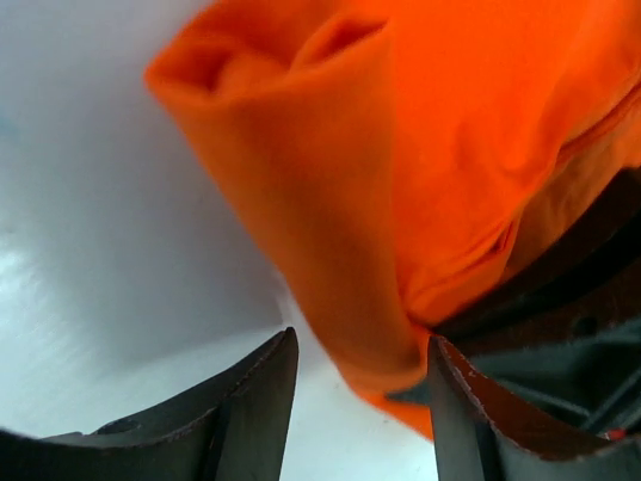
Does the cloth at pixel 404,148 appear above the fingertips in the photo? yes
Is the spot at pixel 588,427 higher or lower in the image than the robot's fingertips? lower
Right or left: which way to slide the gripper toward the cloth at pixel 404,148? right
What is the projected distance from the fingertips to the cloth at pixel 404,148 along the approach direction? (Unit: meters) 0.036 meters
